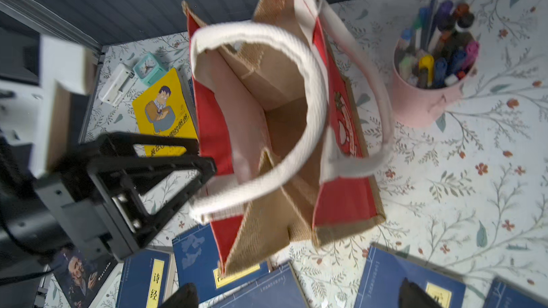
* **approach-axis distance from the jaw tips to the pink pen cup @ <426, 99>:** 9.1 in
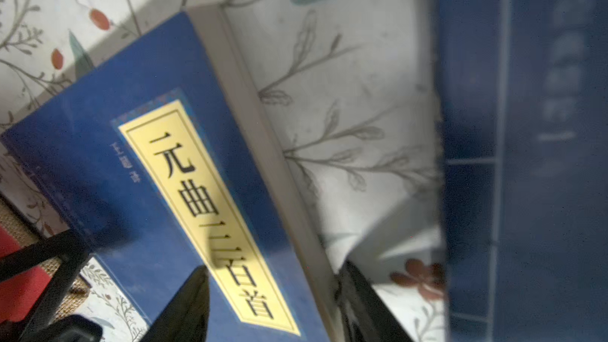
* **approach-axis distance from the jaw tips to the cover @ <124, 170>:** 0.5 in
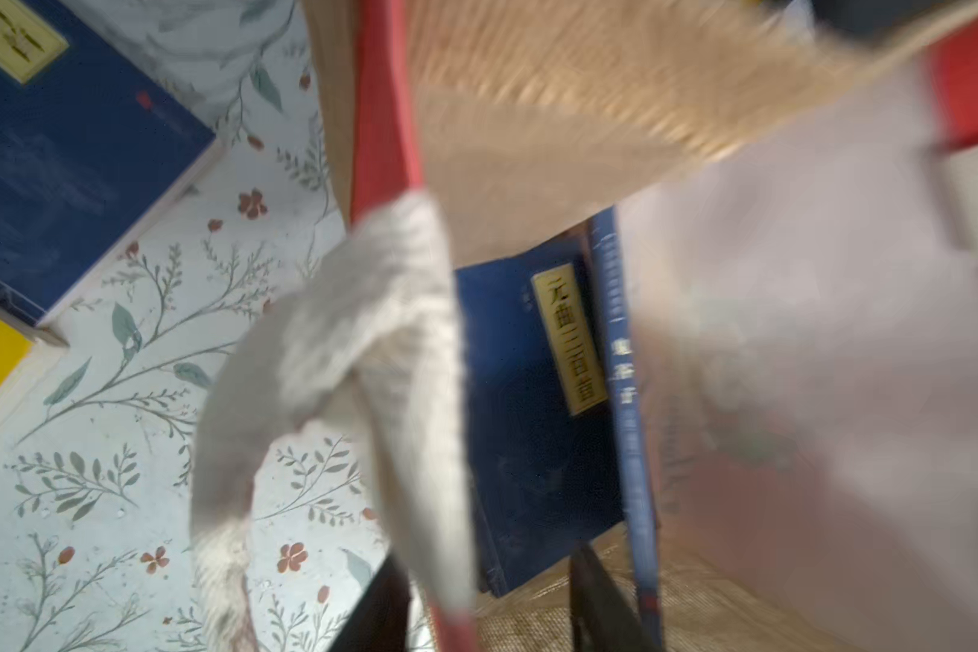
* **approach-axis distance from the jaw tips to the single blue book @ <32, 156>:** 6.4 in
